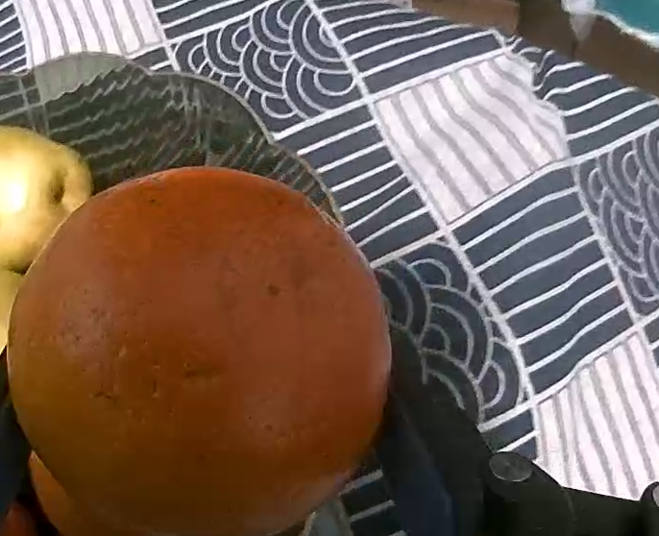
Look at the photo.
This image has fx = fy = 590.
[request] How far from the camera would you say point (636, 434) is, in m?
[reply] about 0.207 m
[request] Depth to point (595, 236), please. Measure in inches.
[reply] about 9.0 in
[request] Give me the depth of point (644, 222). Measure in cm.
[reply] about 23.4 cm
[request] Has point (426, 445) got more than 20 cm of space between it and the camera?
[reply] no
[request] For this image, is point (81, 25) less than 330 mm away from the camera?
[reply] yes
